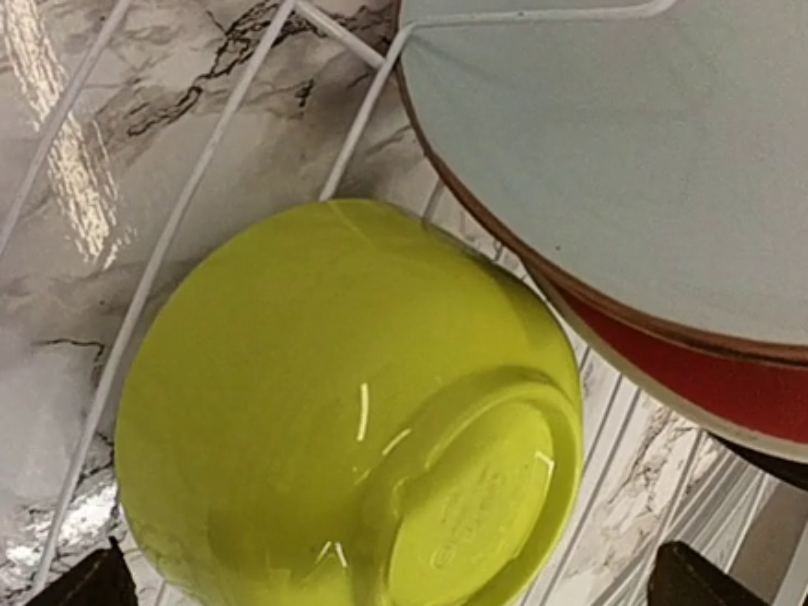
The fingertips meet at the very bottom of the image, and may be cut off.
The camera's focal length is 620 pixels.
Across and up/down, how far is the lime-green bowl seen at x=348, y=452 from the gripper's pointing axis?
Left: 0.7 cm, then up: 2.0 cm.
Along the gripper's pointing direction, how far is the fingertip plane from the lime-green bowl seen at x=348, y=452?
Approx. 1.2 cm.
